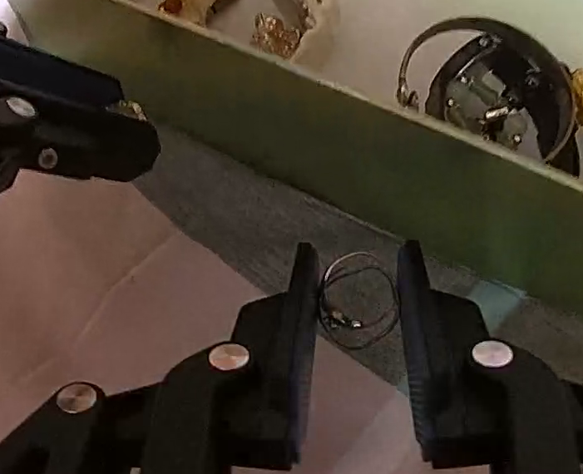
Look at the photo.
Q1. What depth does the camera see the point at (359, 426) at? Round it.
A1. 15 centimetres

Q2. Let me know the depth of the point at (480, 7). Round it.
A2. 20 centimetres

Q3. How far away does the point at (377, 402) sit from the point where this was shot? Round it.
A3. 15 centimetres

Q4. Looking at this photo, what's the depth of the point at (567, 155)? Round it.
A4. 15 centimetres

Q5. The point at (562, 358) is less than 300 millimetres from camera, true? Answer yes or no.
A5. Yes

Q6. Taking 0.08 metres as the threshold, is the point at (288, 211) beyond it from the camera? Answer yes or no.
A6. Yes

